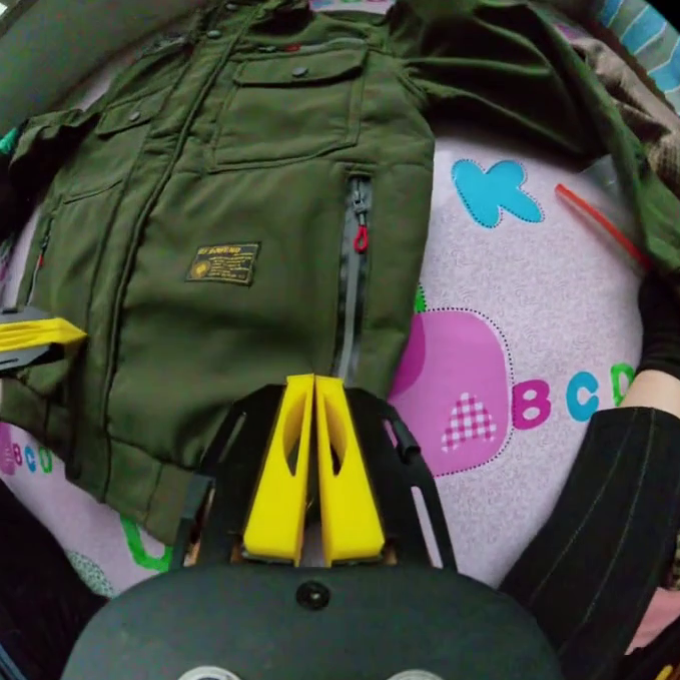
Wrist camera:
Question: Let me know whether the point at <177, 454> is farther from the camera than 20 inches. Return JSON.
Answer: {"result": false}

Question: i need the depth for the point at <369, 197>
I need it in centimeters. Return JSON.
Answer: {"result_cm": 18}

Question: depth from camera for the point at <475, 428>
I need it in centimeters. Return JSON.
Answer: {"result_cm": 18}

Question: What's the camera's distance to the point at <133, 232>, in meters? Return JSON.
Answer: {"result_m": 0.20}

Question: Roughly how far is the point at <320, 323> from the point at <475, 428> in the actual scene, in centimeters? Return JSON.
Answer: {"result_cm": 13}

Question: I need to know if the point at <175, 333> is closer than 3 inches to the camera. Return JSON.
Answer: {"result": false}

